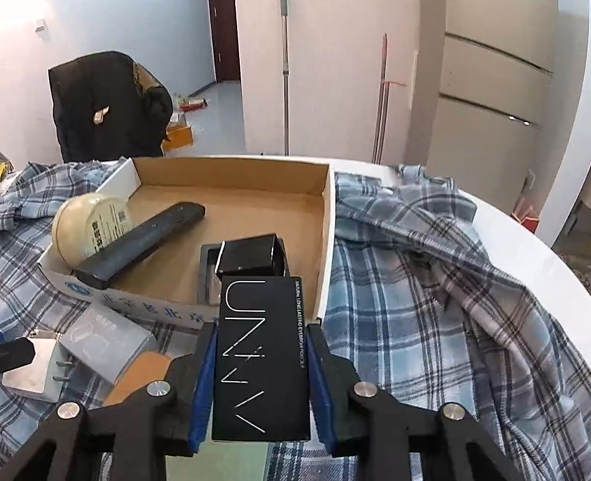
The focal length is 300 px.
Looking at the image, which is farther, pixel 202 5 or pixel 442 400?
pixel 202 5

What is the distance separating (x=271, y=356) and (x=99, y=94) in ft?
5.14

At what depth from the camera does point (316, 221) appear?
0.982ft

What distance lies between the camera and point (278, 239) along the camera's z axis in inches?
8.67

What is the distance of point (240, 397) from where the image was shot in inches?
3.55

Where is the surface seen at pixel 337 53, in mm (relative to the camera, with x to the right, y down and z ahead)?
(243, -953, 1335)

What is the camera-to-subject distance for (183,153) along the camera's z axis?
2094mm

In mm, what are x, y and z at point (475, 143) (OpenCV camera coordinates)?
(758, -401, 1058)

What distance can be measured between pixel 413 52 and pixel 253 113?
0.96 metres

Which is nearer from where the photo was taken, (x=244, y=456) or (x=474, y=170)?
(x=244, y=456)

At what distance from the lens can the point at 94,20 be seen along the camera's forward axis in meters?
1.48

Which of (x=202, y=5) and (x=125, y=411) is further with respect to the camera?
(x=202, y=5)

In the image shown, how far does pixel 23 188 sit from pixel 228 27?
423.4 centimetres

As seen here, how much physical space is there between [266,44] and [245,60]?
0.15m

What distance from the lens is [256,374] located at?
9.6cm

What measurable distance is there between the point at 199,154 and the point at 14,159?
1.31m

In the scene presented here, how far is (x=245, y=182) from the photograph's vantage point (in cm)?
32.9

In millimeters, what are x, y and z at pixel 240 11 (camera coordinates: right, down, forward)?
(-243, -1211, 1250)

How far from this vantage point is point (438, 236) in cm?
23.2

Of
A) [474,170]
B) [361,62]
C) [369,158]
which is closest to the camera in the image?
[474,170]

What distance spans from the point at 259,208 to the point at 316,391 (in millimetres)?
246

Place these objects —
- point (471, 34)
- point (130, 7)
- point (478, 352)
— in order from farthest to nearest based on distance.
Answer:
1. point (130, 7)
2. point (471, 34)
3. point (478, 352)

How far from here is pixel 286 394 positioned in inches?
3.62
